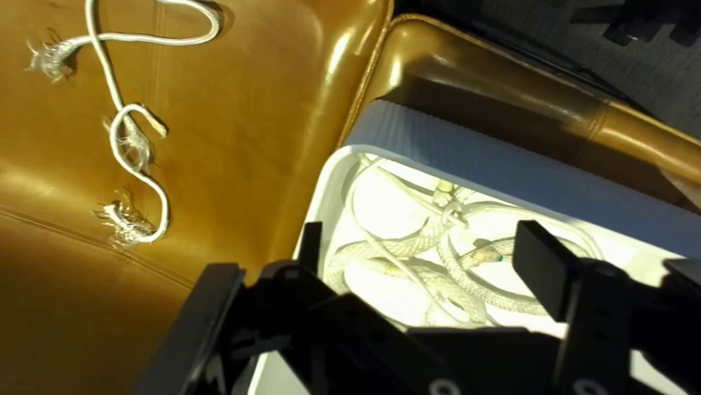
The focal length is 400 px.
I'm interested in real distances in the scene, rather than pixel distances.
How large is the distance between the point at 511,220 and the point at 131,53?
0.431 meters

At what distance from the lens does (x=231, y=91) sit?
1.377 feet

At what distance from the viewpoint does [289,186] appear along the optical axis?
1.479 feet

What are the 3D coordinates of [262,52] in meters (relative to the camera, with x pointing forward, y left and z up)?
(0.398, 0.087, 0.144)

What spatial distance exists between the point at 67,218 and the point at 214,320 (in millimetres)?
532

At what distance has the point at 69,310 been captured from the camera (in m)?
0.463

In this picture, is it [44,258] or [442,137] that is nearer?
[442,137]

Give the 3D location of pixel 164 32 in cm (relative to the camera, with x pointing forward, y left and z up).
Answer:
(40.6, 18.7, 16.7)

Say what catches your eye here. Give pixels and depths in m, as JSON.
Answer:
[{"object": "knot", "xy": [453, 214], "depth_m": 0.411}]

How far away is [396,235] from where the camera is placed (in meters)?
0.435

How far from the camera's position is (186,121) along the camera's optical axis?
44.3 cm

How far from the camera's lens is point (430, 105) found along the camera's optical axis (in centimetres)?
39.6

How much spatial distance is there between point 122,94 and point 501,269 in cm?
45.8

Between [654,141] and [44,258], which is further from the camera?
[44,258]

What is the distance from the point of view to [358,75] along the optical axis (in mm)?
391

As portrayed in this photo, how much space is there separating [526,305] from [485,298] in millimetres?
46

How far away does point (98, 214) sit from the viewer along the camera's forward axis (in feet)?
1.677

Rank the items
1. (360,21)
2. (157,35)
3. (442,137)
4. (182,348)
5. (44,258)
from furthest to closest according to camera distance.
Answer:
1. (44,258)
2. (157,35)
3. (360,21)
4. (442,137)
5. (182,348)
